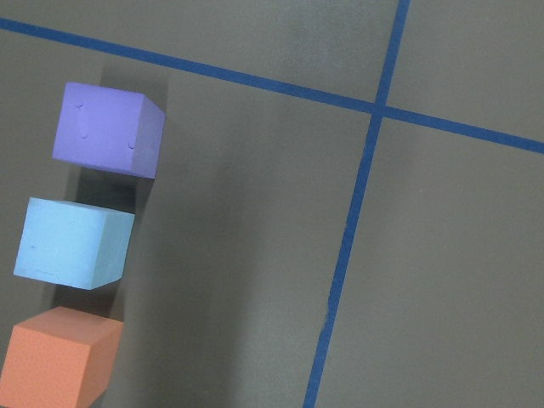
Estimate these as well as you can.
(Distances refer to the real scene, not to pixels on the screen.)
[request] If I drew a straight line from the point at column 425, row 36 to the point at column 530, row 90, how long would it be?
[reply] 10.8 cm
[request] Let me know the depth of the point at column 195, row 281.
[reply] 35.5 cm
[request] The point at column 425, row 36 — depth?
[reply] 36.0 cm
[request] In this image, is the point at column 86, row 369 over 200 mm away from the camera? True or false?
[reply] true
